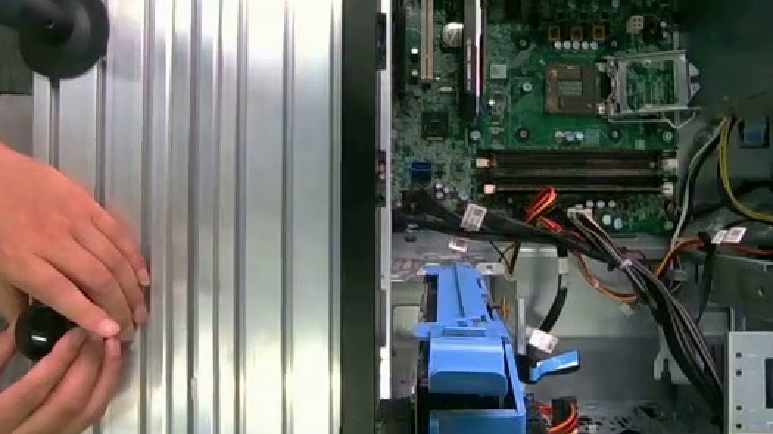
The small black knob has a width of 0.038 m.
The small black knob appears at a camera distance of 0.432 m.
